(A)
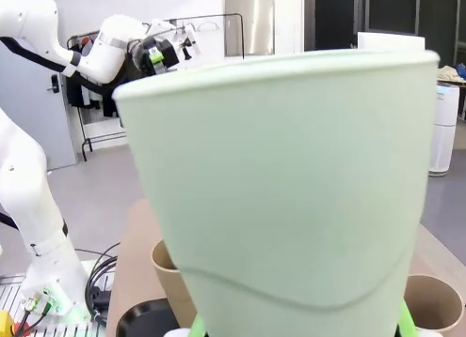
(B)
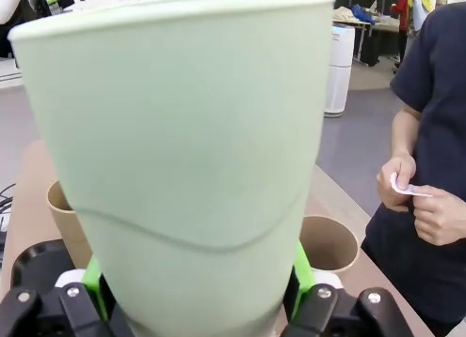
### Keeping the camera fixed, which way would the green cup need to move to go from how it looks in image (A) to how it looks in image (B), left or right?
Left.

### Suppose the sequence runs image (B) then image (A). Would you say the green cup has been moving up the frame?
No.

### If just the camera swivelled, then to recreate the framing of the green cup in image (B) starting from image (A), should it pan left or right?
Right.

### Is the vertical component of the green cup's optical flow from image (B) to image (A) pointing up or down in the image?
Down.

